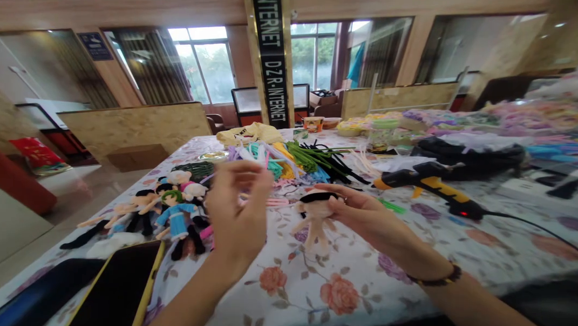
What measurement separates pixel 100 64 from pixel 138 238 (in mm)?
2847

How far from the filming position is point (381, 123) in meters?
0.652

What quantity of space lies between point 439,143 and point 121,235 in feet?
2.534

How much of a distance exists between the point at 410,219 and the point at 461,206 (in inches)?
3.88

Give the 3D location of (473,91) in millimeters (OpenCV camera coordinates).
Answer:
(2942, -1520, 3065)

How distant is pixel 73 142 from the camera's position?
2.724 metres

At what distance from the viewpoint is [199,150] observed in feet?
2.882

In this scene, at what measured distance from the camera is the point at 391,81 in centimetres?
281.6

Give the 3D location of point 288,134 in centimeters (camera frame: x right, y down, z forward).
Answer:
(-1.0, -23.7, 110.0)

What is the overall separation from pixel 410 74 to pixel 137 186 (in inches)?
133.09

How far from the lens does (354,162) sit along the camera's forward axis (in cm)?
62.4

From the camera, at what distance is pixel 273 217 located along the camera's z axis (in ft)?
1.174

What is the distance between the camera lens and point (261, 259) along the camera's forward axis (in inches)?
10.48

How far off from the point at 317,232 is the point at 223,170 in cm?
19.8

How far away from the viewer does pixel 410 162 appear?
48.2cm

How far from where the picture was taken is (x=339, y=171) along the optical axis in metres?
0.500

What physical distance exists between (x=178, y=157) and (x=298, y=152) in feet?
1.975

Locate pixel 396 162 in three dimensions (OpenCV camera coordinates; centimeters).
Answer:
(31.2, -0.1, 53.0)
